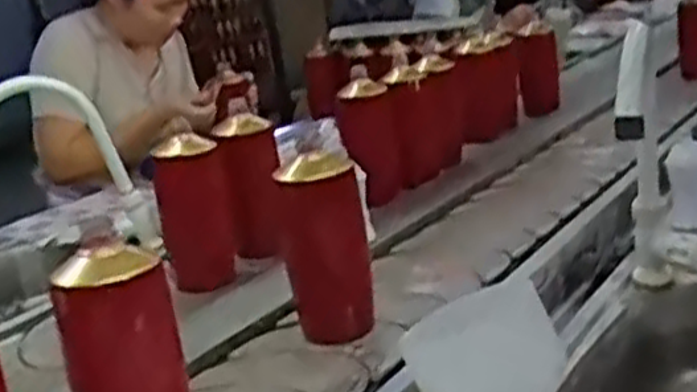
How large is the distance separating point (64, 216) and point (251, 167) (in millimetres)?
643

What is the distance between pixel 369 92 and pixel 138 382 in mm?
818

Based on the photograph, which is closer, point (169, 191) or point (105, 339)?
point (105, 339)

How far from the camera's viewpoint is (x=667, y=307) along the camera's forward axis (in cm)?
101.9

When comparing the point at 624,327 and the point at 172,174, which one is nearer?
the point at 624,327

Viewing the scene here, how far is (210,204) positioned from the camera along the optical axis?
1135 millimetres

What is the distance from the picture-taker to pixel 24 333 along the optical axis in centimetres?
103.9

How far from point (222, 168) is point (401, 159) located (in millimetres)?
436

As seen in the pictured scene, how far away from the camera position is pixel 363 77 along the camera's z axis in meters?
1.429

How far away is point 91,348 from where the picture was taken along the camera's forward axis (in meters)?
0.678

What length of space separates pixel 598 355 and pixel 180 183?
52.8cm

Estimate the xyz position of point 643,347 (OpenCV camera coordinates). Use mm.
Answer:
(326, 168, 1005)

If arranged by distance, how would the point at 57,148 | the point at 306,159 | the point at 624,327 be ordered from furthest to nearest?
the point at 57,148, the point at 624,327, the point at 306,159

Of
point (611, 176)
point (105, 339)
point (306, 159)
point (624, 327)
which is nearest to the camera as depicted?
point (105, 339)

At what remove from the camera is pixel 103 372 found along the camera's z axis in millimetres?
683

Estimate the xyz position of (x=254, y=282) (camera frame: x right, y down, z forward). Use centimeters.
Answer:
(-11.8, 10.9, 116.0)

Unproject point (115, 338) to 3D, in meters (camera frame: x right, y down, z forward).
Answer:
(-0.171, 0.104, 0.681)

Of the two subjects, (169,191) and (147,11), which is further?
(147,11)

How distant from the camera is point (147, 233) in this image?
1.424m

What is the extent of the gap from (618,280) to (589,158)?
44.8 centimetres

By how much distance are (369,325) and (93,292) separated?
346 millimetres

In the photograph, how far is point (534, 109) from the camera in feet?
6.990

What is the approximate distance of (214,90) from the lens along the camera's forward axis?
1.955 meters
